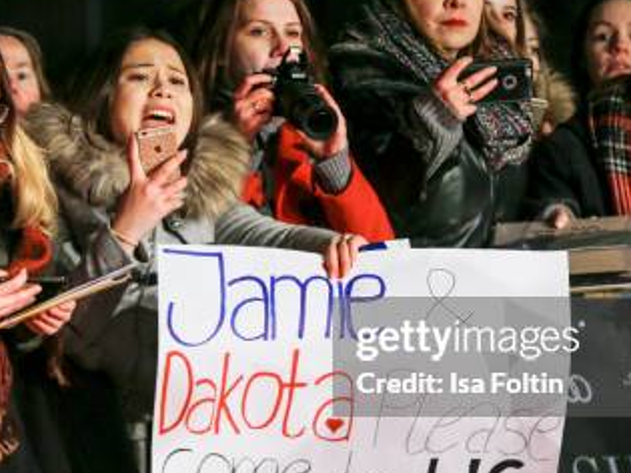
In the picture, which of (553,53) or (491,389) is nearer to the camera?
(491,389)

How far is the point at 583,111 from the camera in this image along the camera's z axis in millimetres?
14479

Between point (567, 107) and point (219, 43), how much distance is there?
1762mm

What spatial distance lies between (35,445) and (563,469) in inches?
75.0

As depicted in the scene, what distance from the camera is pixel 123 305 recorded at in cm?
1230

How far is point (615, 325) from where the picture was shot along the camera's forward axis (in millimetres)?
13496

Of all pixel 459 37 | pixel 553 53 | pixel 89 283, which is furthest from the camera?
pixel 553 53

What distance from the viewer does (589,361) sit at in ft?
44.0

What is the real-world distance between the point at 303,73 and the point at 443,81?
2.05ft

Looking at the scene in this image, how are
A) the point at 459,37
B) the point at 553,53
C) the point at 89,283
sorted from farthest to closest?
1. the point at 553,53
2. the point at 459,37
3. the point at 89,283

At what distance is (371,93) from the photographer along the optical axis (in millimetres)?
13830

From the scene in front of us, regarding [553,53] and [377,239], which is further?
[553,53]

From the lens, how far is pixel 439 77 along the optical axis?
13.4m

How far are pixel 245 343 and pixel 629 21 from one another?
12.7 ft

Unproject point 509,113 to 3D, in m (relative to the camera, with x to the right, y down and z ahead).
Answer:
(0.53, -0.33, 13.59)

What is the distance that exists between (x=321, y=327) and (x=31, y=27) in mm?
13461

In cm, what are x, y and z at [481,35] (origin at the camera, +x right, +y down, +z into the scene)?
(48, -58, 1448)

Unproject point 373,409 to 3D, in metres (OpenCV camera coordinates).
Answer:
(0.15, 0.45, 12.86)

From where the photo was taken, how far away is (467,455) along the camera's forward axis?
13.1 metres

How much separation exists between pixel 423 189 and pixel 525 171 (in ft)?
2.54

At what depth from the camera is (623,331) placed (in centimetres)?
1352

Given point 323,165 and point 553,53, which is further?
point 553,53

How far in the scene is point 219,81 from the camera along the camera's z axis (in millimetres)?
13876
